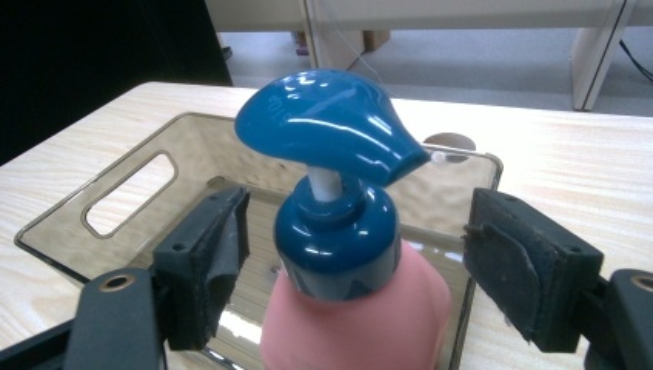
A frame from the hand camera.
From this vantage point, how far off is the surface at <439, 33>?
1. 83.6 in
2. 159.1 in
1.
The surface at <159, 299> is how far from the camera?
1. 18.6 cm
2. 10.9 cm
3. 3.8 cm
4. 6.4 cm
4.
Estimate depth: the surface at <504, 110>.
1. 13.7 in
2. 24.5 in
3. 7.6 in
1.
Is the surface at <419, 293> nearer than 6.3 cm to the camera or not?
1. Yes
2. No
2.
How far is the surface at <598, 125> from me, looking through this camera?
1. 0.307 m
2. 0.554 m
1.
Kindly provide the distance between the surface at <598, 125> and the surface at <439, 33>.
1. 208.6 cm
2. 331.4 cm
1.
